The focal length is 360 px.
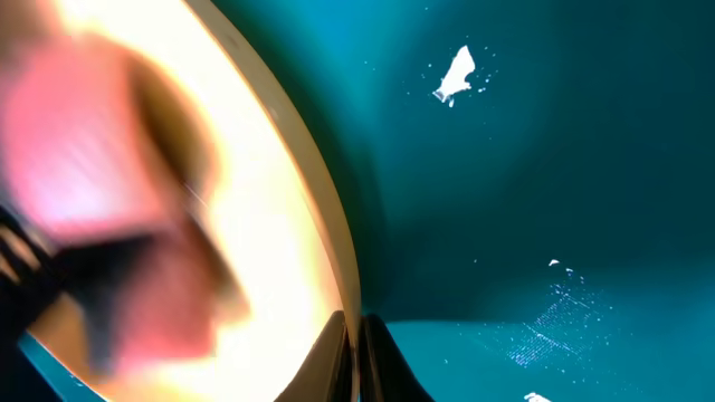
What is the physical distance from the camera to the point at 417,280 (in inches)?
3.66

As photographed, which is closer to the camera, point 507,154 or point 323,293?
point 507,154

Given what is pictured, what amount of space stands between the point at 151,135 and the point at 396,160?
0.070 m

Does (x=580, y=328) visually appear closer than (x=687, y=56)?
No

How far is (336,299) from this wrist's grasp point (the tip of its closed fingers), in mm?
11

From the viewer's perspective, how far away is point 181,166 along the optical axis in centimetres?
10.3

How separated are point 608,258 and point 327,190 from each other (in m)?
0.062

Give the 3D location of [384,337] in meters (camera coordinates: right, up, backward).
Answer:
(0.006, -0.029, -0.077)

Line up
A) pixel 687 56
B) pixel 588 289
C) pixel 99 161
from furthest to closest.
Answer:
pixel 99 161
pixel 588 289
pixel 687 56

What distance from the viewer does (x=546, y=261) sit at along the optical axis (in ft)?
0.255

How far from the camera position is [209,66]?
0.087 metres

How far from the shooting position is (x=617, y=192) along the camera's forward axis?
0.067 m

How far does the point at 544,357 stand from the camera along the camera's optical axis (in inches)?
3.45

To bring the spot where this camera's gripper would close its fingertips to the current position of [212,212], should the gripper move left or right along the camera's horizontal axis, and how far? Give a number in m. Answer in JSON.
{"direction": "left", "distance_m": 0.042}

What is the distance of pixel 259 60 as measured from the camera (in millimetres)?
83

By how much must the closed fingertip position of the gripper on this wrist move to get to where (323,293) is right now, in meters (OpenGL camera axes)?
(-0.009, 0.008, -0.010)

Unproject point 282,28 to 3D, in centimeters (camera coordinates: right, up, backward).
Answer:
(-1.6, 3.7, -7.9)

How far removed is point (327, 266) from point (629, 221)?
69 mm

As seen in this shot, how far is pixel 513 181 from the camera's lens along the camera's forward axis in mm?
73

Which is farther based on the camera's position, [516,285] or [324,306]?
[324,306]

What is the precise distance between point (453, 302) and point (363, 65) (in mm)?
61

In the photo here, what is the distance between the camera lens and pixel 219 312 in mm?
126

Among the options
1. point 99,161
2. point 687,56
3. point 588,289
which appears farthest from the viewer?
point 99,161

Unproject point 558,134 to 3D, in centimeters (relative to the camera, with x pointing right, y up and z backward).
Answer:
(3.8, 1.2, -6.7)

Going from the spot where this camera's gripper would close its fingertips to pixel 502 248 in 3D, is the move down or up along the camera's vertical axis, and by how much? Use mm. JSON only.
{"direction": "up", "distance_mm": 24}

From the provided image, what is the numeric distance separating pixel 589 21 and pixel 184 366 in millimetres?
165

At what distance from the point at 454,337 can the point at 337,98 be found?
6.8 cm
